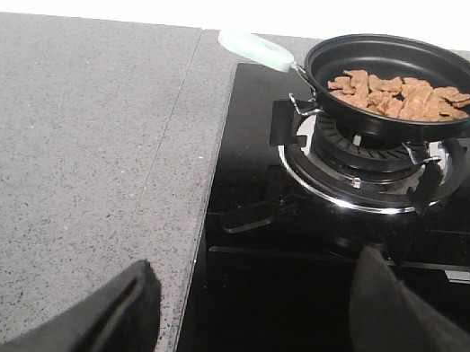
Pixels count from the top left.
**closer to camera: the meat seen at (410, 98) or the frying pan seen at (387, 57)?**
meat

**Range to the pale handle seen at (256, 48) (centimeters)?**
35.4

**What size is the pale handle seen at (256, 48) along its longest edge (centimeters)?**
6.4

